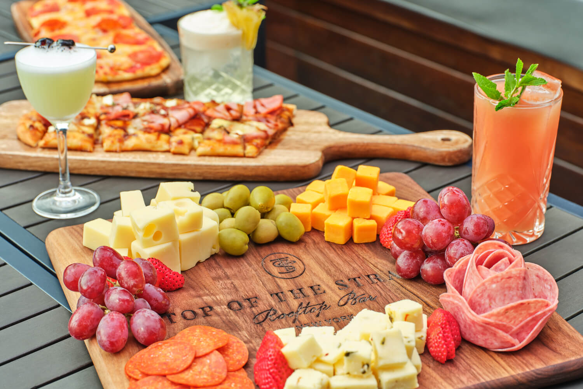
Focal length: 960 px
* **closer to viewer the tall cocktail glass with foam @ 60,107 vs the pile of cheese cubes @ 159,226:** pile of cheese cubes
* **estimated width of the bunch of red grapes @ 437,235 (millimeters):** 76
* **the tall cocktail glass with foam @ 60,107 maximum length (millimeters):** 157
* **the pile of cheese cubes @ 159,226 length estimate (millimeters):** 110
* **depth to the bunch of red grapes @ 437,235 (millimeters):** 756
